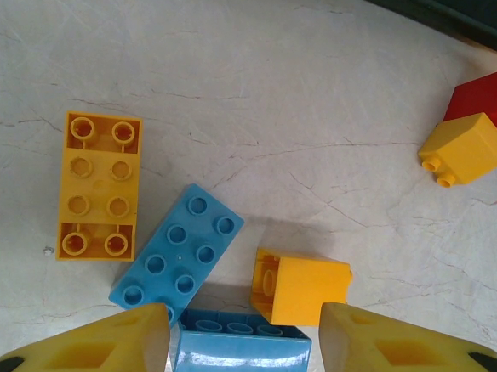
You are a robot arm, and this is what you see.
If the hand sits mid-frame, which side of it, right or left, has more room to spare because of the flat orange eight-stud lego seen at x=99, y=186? Right
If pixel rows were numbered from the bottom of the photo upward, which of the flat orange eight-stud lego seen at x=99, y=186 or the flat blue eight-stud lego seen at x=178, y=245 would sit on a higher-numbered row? The flat orange eight-stud lego
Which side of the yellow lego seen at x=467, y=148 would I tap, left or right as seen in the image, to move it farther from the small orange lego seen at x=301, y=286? Left
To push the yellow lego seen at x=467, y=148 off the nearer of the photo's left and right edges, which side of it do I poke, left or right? Left
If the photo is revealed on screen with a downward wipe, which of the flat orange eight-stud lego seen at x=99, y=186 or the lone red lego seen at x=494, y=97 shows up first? The lone red lego
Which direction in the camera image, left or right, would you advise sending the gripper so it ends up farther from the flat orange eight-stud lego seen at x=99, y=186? Right
